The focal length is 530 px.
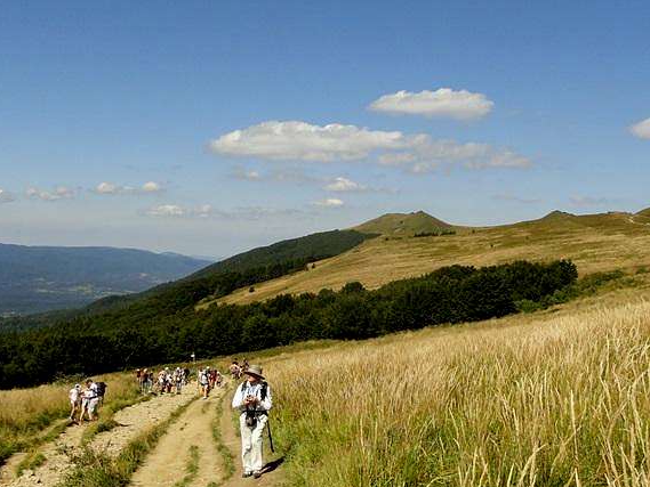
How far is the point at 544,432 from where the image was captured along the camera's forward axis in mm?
3425

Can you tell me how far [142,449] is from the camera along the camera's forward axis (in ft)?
46.5

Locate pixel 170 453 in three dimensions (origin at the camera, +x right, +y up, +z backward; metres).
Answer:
(-3.88, -5.46, -13.83)

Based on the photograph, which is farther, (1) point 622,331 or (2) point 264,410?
(2) point 264,410

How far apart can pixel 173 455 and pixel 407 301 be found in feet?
213

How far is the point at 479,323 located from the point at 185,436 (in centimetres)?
4369

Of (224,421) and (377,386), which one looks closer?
(377,386)

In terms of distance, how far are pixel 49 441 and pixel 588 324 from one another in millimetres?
16222

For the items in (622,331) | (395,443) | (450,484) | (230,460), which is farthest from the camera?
(230,460)

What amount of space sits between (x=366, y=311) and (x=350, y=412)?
7081 cm

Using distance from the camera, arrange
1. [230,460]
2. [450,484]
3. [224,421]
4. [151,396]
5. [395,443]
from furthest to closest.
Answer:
1. [151,396]
2. [224,421]
3. [230,460]
4. [395,443]
5. [450,484]

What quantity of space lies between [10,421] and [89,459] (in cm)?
830

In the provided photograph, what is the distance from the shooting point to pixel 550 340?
7.95 m

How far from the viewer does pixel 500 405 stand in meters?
4.88

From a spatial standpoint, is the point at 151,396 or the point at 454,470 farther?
the point at 151,396

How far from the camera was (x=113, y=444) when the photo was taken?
16.0m

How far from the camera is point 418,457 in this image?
5.04 metres

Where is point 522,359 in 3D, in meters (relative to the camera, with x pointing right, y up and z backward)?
(2.84, -1.69, -7.26)

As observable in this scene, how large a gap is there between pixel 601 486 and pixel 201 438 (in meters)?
13.9

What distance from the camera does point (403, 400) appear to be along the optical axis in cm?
634

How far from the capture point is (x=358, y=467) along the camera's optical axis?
15.7 ft

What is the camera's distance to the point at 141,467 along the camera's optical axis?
1273cm

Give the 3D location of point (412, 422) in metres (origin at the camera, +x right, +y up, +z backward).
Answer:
(1.01, -2.04, -5.82)
